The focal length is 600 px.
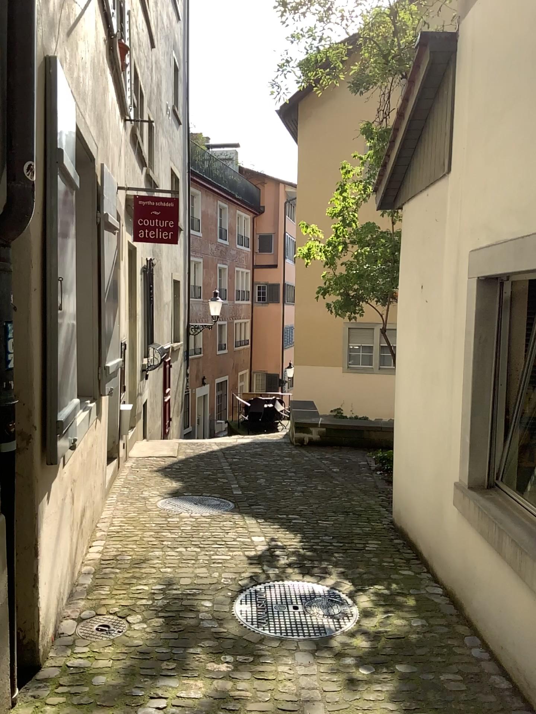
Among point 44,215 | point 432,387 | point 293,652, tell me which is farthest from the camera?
point 432,387

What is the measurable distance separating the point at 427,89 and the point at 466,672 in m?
3.55

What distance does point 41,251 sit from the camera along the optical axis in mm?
2531

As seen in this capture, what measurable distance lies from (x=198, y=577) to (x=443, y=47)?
144 inches

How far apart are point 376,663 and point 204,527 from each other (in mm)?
2180

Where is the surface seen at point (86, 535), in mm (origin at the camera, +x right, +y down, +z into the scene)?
(-1282, 1269, 4180)

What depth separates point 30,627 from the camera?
2.52m

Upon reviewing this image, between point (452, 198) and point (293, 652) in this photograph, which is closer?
point (293, 652)

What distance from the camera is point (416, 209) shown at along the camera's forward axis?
4.52 m

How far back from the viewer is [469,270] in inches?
126

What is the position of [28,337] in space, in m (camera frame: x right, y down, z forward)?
(-1.00, -0.07, 2.47)

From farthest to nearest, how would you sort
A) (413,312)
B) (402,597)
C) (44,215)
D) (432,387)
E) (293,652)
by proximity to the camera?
(413,312) → (432,387) → (402,597) → (293,652) → (44,215)

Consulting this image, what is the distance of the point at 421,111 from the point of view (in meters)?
4.25

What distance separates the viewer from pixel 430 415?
3.98 m

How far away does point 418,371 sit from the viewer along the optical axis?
14.2 ft

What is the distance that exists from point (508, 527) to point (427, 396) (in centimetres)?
147

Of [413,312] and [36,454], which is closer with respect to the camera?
[36,454]

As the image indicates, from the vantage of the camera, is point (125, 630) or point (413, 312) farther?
point (413, 312)

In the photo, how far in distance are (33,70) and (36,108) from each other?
0.14 meters

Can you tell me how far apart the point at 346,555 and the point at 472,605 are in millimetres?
1221

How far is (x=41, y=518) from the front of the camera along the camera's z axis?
2.67 meters

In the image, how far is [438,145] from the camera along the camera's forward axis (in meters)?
3.81

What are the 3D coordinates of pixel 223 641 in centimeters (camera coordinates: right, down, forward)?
(-23, 141, 294)
